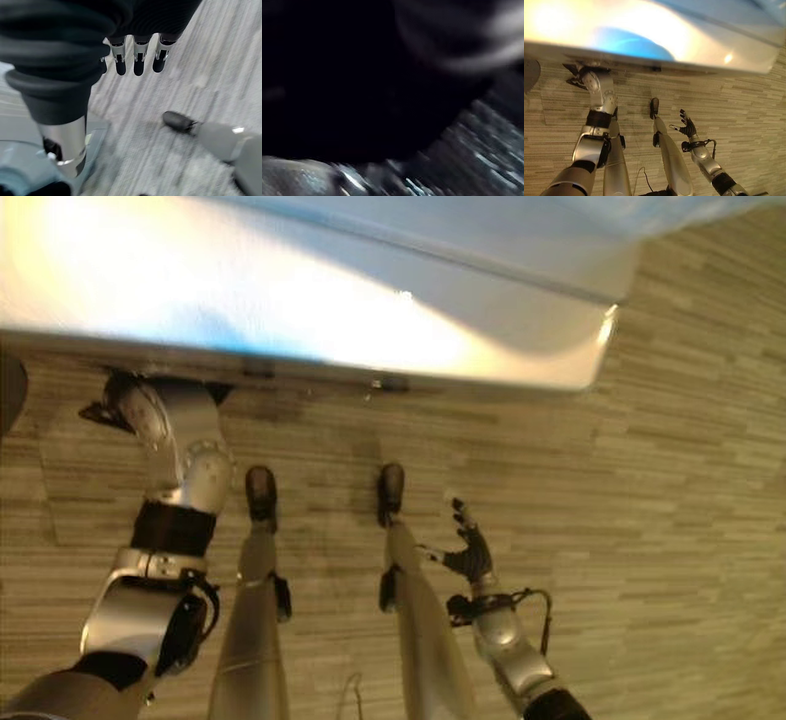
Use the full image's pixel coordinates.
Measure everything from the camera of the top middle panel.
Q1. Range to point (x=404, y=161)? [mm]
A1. 104 millimeters

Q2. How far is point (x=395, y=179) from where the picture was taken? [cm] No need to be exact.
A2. 9 centimeters

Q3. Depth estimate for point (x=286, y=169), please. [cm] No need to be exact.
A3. 8 centimeters

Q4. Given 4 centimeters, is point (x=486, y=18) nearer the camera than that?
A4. No

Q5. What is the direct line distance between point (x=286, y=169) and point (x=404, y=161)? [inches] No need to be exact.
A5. 2 inches

